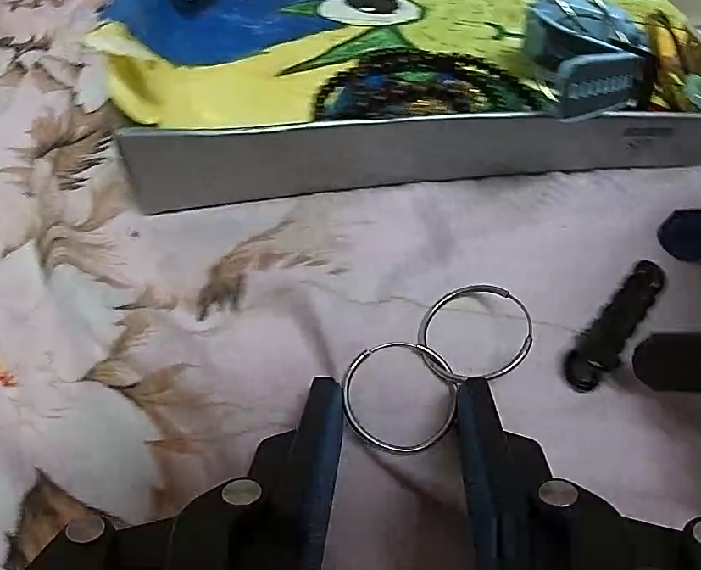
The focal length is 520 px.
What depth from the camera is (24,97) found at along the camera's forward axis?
0.648 feet

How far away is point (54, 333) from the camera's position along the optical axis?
137mm

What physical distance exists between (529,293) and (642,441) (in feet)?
0.177

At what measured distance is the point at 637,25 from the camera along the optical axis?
182 mm

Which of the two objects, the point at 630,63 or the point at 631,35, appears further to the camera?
the point at 631,35

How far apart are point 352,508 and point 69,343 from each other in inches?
3.60

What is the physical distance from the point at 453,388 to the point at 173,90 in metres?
0.153

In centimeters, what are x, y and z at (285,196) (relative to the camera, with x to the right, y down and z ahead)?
(-2.1, -2.9, 16.8)

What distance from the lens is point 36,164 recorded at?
0.579 feet

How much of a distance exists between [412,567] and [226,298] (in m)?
0.086

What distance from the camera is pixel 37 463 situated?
114 millimetres

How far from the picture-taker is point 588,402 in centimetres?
12.6

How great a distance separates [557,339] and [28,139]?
8.45 inches

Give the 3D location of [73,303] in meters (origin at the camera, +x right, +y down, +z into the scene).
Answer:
(-0.085, 0.006, 0.143)

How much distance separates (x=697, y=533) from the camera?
0.193 ft

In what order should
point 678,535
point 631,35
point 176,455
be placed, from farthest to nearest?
point 631,35 → point 176,455 → point 678,535

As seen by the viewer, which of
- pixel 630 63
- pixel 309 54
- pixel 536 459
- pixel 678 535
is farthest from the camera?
pixel 309 54

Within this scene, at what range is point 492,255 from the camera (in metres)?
0.153

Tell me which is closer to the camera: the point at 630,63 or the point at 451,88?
the point at 630,63

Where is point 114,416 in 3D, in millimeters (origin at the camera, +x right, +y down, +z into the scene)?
(-62, 34, 123)

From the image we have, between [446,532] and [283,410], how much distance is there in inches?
1.90

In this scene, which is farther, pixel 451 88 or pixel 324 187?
pixel 451 88

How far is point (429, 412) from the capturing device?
12.4 centimetres
